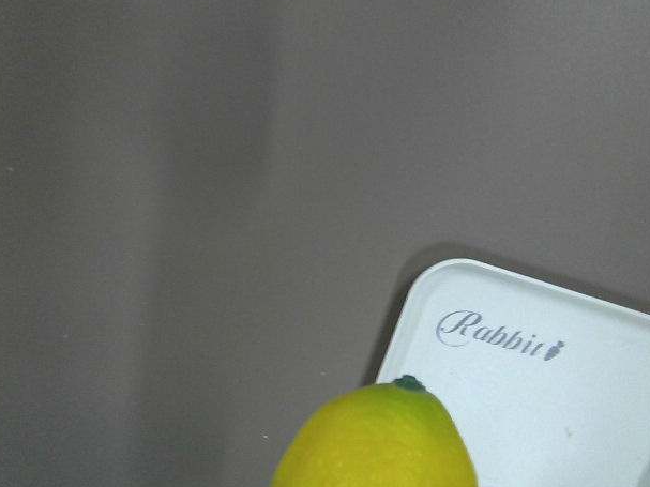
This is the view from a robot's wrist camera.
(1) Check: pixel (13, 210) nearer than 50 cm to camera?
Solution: Yes.
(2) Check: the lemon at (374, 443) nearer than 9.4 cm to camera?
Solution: No.
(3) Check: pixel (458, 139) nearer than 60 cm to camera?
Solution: Yes.
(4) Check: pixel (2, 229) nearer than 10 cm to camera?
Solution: No.
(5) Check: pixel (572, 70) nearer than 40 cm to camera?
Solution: Yes.
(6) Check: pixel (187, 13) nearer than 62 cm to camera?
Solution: Yes.
